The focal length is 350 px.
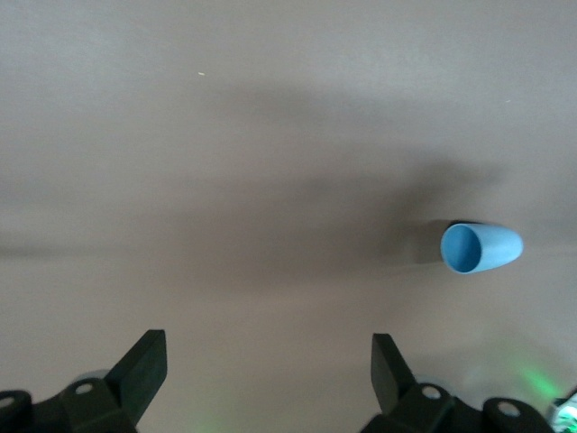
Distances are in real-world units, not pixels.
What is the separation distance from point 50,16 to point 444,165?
19.93 inches

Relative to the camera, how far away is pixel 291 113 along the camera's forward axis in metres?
0.427

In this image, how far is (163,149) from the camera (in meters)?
0.402

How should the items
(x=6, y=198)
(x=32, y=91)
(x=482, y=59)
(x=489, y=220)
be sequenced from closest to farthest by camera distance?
(x=32, y=91), (x=6, y=198), (x=482, y=59), (x=489, y=220)

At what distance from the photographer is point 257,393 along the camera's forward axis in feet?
1.917

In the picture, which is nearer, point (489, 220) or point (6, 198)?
point (6, 198)

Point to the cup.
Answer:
[480,248]

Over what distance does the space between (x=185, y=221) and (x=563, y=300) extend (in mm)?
786

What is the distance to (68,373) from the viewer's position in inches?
18.68

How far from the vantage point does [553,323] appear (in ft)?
2.474

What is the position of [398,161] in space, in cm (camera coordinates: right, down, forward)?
(15.1, -8.3, 49.4)

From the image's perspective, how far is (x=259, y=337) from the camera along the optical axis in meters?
0.542

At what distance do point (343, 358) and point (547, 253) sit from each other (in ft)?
1.441

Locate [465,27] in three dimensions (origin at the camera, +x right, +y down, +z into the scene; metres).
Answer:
(0.225, -0.249, 0.447)

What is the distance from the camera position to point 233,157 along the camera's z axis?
42.8 cm

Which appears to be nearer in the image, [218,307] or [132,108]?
[132,108]

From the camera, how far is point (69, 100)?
0.359 m

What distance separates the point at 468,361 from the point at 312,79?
0.645 metres
